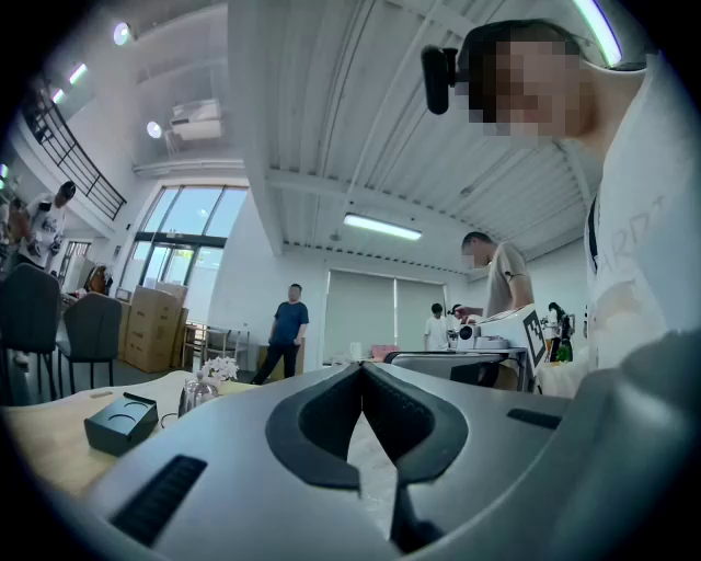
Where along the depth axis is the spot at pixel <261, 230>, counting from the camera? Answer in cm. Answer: 332cm.
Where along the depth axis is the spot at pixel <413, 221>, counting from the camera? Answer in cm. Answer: 267cm.
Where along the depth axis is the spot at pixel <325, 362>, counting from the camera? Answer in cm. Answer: 326cm.
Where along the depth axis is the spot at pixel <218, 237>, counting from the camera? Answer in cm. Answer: 323cm.
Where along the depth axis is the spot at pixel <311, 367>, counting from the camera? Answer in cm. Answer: 304cm.
